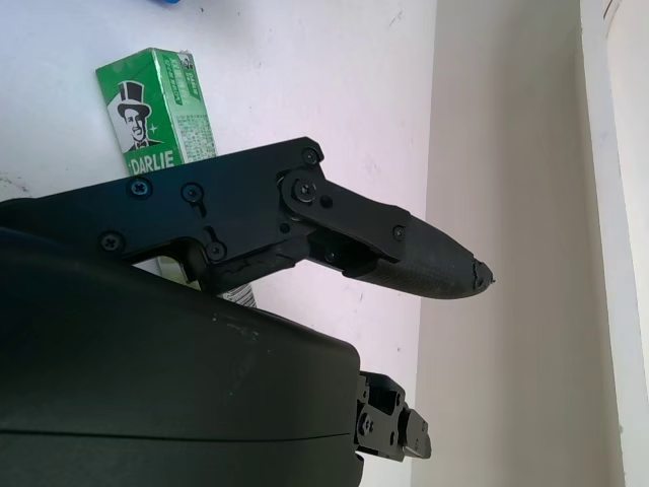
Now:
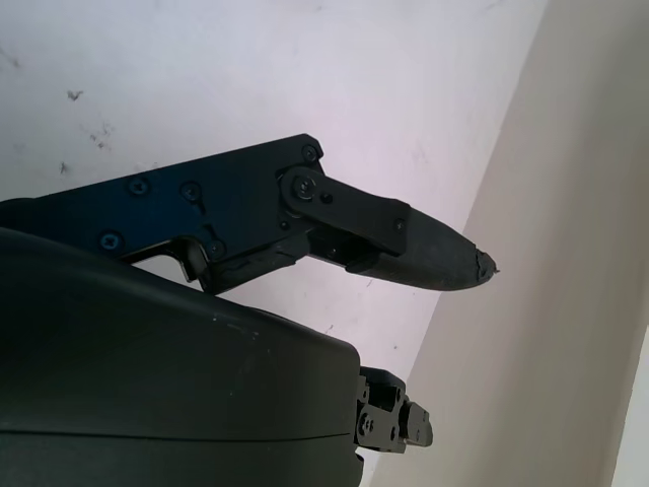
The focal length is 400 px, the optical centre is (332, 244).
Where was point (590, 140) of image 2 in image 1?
[508, 122]
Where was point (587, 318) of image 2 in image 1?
[554, 277]
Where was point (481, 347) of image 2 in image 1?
[471, 331]
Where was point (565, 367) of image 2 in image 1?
[549, 326]
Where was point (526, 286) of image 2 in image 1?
[494, 264]
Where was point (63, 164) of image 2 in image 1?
hidden
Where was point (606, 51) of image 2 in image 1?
[497, 44]
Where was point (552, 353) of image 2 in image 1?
[534, 317]
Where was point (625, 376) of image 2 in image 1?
[600, 319]
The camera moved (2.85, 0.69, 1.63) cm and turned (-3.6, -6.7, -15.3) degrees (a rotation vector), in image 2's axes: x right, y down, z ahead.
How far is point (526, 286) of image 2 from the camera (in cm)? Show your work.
Match in image 1: (494, 264)
Lens distortion: small
Without the rotation = (494, 264) rotated by (3.6, 6.7, 15.3) degrees = (541, 290)
Shift in x = 541 - 526 = 15 px
Pixels from centre = 541 - 332 = 209 px
Depth = (focal length · move right - pixels from centre · move ahead) / shift = (400 · 2.85 - 209 · 1.63) / 15 = (1140 - 340.67) / 15 = 799.33 / 15 = 53.3 cm
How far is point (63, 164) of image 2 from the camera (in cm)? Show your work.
Match in image 1: hidden, so can't triangulate
Depth by eye ≈ 16.9 cm
